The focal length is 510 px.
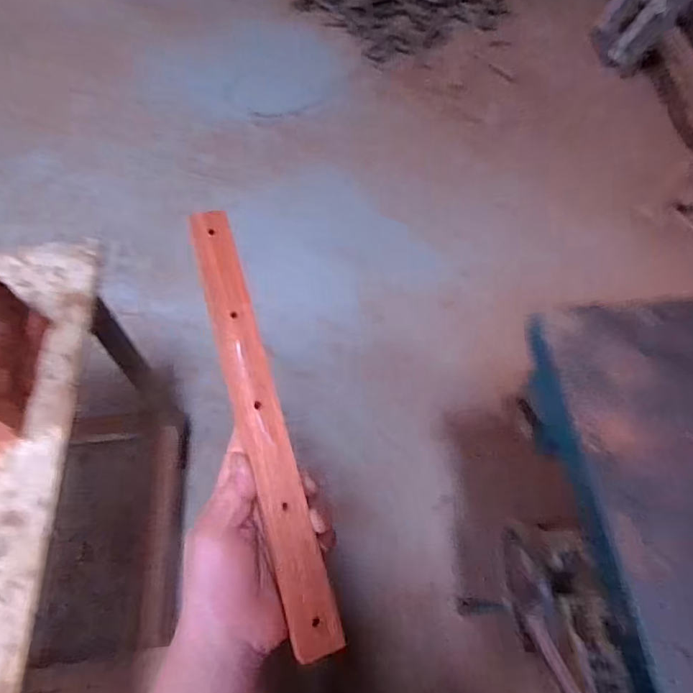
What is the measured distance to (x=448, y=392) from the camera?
1492mm

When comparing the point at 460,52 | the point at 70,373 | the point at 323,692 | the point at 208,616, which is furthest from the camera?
the point at 460,52

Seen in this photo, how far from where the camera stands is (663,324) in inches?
25.32

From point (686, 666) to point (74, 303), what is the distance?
834 mm

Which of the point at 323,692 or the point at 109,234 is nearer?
the point at 323,692

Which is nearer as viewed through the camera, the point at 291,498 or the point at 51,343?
the point at 291,498

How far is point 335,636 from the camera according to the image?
0.33 metres

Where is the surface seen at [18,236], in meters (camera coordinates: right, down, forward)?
(-1.138, -0.381, 1.783)

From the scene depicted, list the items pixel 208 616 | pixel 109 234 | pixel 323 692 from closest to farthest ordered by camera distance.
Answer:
pixel 208 616
pixel 323 692
pixel 109 234

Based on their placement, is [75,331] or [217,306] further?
[75,331]

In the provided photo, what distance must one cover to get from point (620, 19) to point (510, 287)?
4.575 ft

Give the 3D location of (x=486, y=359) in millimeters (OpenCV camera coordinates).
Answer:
(408, 36, 1499)

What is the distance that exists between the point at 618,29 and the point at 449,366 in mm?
1722

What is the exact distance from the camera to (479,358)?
59.40 inches

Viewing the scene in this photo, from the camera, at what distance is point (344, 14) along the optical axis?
244.1 cm

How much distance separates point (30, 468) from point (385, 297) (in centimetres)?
124.6

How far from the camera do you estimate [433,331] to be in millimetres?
1603

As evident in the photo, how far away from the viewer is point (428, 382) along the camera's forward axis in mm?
1510

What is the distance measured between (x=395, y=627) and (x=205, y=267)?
116.6cm

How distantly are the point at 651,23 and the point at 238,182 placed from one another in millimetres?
1736

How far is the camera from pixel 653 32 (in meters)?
2.02

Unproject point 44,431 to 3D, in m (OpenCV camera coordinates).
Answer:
(-0.378, 0.106, 0.644)

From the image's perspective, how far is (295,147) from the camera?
2002 mm
